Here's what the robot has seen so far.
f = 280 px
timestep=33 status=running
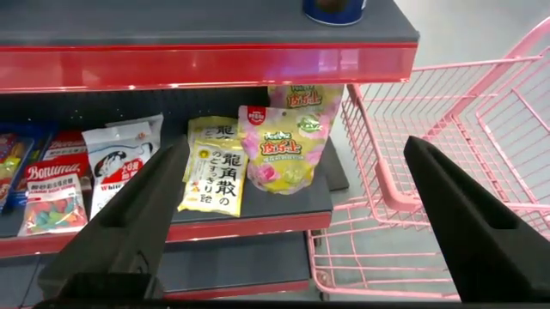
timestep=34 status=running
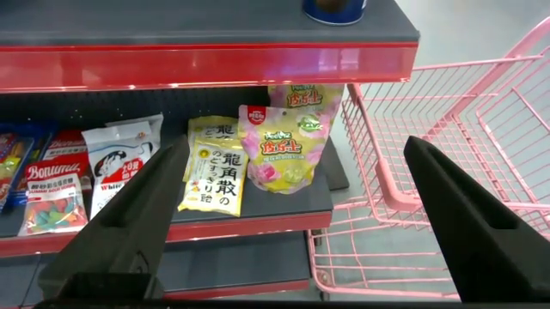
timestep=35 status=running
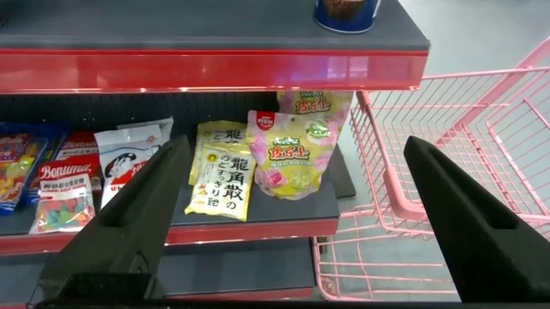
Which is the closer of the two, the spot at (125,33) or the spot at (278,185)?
the spot at (125,33)
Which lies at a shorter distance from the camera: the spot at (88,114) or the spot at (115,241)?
the spot at (115,241)
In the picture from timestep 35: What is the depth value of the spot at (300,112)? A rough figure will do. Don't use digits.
six hundred fifty-two millimetres
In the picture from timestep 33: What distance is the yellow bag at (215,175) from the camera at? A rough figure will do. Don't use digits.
six hundred twenty millimetres
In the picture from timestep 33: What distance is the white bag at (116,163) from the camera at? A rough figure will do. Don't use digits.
five hundred ninety-two millimetres
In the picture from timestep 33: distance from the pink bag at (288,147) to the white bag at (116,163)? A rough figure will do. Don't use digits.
three hundred seventy-three millimetres
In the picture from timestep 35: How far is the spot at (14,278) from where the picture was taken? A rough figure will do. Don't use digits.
seven hundred ninety-four millimetres
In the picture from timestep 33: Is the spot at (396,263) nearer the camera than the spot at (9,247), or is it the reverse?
the spot at (9,247)
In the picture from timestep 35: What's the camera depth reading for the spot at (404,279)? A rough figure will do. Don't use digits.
one thousand one hundred ten millimetres
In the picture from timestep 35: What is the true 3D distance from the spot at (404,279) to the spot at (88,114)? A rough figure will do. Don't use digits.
one thousand two hundred thirty-nine millimetres
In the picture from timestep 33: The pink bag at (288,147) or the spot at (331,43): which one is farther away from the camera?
the pink bag at (288,147)
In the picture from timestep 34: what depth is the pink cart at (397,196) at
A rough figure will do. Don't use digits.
four hundred eight millimetres
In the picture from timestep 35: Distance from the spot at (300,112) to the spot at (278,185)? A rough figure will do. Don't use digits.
one hundred eighty-three millimetres
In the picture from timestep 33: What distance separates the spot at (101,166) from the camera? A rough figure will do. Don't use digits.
five hundred eighty-seven millimetres
